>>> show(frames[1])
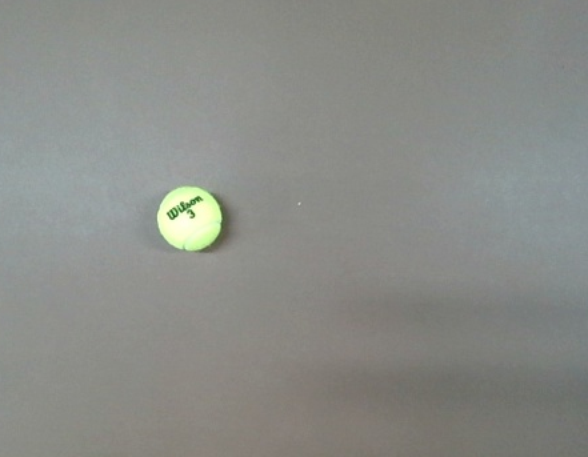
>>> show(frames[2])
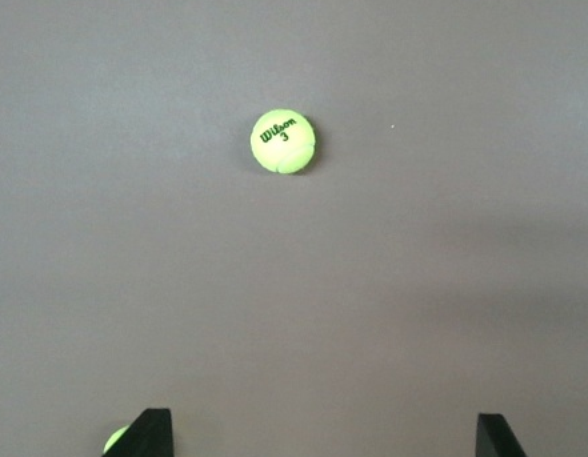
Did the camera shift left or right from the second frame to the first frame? Right.
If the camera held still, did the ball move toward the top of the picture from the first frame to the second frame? Yes.
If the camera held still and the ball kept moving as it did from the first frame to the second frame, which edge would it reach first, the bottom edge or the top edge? The top edge.
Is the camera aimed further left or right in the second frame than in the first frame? Left.
